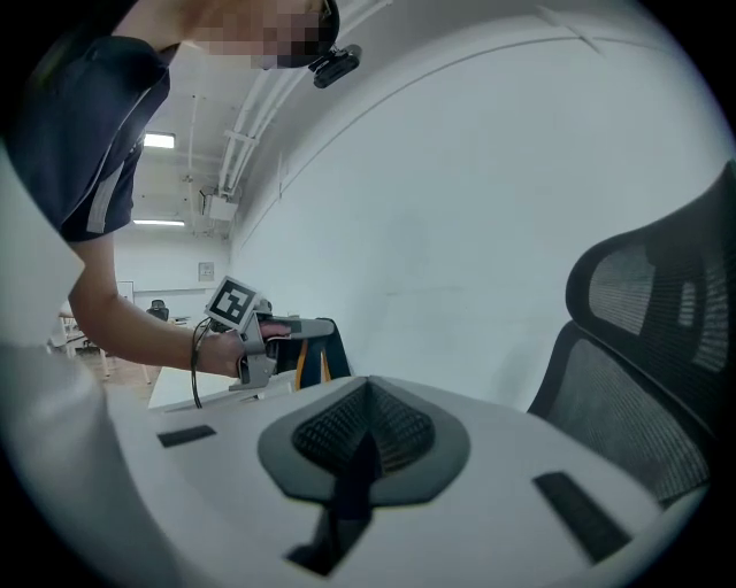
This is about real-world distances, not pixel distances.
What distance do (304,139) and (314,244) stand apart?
3.672 feet

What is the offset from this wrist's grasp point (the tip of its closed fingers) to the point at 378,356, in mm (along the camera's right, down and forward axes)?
(74, 264, 670)

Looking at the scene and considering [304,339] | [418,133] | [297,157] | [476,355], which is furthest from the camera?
[297,157]

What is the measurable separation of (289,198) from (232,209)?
7.573ft

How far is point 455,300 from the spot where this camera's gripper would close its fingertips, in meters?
0.545

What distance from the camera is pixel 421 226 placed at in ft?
2.031

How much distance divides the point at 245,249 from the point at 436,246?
3084 mm

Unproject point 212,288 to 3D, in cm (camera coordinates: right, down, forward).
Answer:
(-421.6, -1.6, 383.9)

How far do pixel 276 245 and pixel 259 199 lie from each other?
1.165 meters

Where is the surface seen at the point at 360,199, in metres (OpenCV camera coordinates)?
(-0.021, -0.461, 0.818)

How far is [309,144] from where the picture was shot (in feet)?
3.834

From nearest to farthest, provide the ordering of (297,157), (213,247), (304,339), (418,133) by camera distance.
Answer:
(304,339) < (418,133) < (297,157) < (213,247)

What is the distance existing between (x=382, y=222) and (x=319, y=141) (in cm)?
101.6

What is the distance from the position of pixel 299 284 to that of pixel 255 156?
2.742 metres

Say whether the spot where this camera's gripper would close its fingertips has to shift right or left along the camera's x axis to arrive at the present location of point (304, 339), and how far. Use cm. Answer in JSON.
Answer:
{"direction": "left", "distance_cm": 9.7}

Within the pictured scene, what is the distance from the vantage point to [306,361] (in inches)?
10.49

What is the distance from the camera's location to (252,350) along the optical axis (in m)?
0.209

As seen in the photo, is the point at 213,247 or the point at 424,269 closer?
the point at 424,269

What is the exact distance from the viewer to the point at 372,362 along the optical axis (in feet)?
2.646

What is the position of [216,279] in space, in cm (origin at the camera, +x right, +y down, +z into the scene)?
(-414.5, -27.4, 394.5)

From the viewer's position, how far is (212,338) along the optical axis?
0.202m

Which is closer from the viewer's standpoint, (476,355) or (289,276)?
(476,355)

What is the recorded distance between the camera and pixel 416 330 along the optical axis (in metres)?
0.648

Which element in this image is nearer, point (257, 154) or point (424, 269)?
point (424, 269)

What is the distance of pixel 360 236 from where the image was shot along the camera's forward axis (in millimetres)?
826

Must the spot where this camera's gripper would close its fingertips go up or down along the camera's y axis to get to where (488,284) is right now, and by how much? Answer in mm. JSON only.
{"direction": "up", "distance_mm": 69}

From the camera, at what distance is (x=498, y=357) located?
450mm
